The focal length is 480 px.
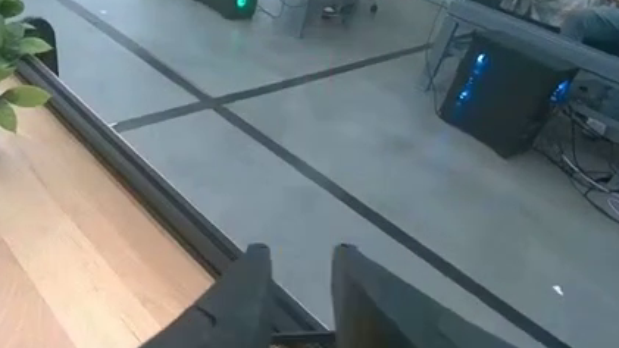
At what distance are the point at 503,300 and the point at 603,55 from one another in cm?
144.9

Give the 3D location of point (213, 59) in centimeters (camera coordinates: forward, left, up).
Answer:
(270.0, 54.9, 65.3)

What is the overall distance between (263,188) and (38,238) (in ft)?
5.06

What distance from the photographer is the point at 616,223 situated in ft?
7.56

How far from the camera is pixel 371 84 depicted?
295.5 centimetres

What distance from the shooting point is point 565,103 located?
8.980ft

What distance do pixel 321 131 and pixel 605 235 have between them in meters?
1.32

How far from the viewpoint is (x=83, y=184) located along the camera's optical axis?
0.37m

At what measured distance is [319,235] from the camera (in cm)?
172.0

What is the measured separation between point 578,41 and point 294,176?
1713 mm

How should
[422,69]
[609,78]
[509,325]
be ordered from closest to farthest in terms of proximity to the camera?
[509,325]
[609,78]
[422,69]

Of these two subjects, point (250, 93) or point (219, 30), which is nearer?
point (250, 93)

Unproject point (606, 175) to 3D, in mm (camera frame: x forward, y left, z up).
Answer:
(2650, -1536, -11)

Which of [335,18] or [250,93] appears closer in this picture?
[250,93]

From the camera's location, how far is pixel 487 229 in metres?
2.01

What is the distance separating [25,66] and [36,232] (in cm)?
23.4

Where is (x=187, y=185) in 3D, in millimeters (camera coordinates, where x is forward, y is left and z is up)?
(1751, 459, -44)

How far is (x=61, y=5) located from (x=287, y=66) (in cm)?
145.8

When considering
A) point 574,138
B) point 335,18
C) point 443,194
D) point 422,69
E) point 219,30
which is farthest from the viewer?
point 335,18

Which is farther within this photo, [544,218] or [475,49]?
[475,49]

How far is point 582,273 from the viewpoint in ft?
6.31

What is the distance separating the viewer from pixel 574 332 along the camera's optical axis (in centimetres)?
164.6

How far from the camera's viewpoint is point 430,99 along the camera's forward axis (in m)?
2.98
